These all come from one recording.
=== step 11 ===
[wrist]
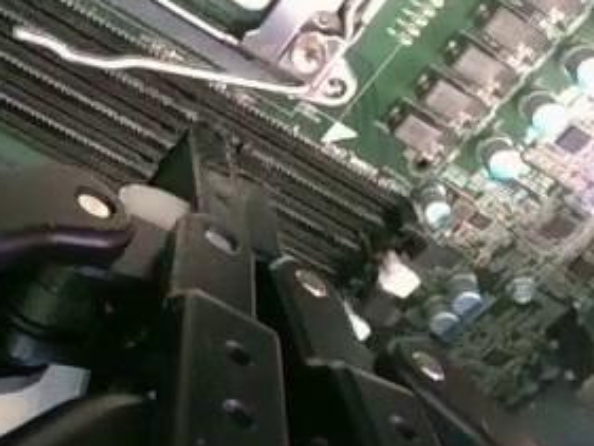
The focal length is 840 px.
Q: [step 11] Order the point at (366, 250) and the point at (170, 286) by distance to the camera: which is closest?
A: the point at (170, 286)
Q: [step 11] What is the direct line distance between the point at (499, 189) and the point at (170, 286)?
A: 14.5 cm
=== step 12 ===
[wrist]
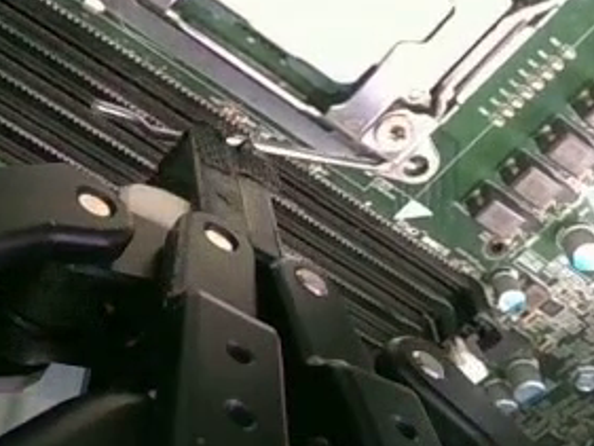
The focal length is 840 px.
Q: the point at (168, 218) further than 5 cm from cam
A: yes
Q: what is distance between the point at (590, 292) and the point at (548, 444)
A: 5.6 cm
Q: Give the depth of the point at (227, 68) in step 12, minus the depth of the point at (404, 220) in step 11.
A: -4.6 cm
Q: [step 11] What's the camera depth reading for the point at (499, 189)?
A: 22.9 cm
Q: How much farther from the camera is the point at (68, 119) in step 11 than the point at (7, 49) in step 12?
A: 3.7 cm
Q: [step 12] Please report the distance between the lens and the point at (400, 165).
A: 19.4 cm
